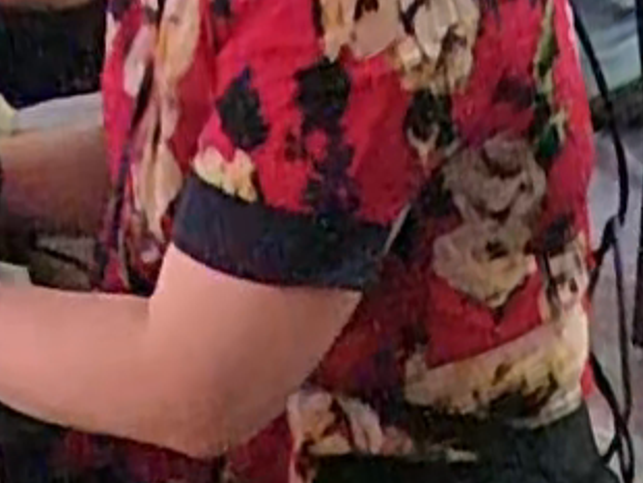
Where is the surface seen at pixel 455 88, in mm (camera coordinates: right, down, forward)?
(67, -76, 633)

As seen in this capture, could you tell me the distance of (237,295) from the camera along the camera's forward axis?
2.102 feet

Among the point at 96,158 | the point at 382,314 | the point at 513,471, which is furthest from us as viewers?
the point at 96,158

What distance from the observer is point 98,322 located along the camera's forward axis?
66.4cm

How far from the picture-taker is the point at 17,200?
1.014 m

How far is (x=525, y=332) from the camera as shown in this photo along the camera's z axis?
752mm

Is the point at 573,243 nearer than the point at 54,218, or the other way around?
the point at 573,243

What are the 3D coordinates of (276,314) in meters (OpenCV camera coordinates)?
(-0.023, 0.037, 0.652)

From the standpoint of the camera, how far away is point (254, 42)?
0.632 meters

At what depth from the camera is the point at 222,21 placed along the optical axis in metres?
0.632

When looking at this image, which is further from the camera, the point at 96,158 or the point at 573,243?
the point at 96,158

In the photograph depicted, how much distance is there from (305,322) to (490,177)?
0.420ft

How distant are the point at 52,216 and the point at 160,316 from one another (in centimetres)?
42.1

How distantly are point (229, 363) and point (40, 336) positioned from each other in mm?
102

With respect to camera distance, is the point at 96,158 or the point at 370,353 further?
the point at 96,158

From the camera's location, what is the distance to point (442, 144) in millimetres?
647

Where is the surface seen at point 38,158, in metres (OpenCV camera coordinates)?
(-0.212, -0.062, 0.979)

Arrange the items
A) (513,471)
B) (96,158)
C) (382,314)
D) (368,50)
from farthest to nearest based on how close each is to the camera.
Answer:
(96,158), (513,471), (382,314), (368,50)

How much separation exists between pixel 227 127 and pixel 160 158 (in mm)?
66

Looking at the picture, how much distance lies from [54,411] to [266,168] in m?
0.182

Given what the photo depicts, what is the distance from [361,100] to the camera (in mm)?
604

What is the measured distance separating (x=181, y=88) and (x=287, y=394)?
0.563 ft

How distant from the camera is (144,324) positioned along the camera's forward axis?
0.651 m
